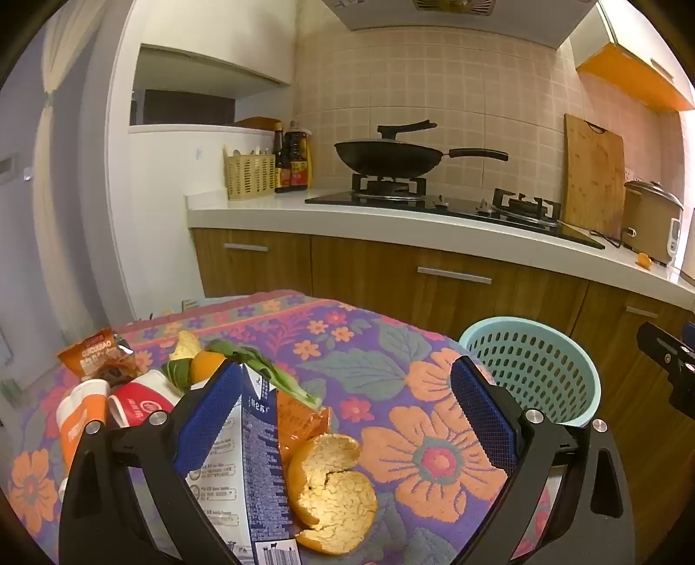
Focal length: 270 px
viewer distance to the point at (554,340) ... 39 centimeters
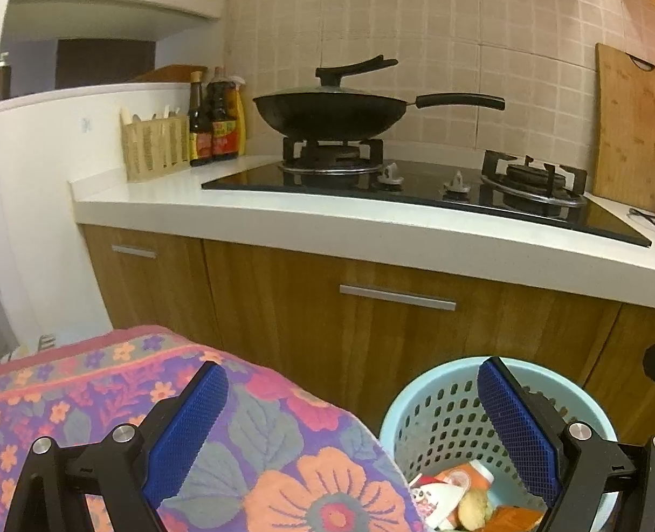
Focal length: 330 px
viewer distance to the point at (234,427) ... 23 centimeters
